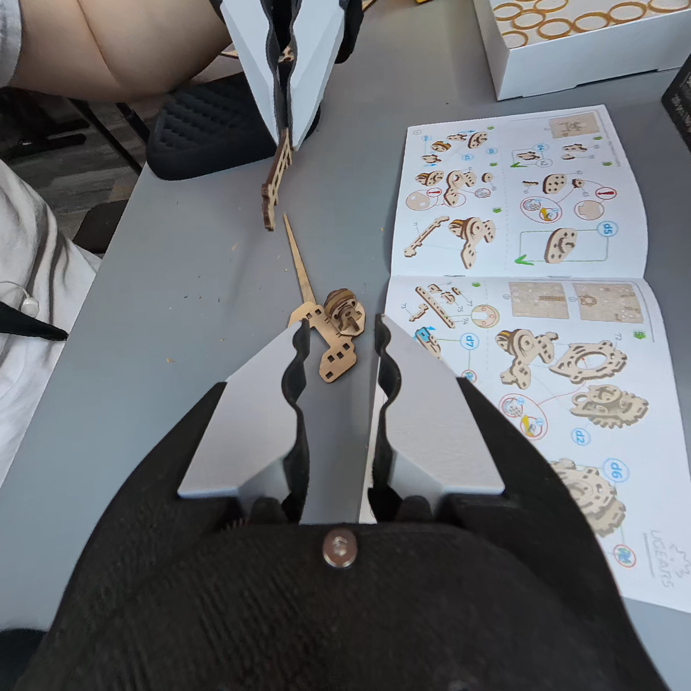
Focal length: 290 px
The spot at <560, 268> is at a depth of 17 cm.
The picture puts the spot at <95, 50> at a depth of 29 cm.
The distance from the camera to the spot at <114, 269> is 26 cm.
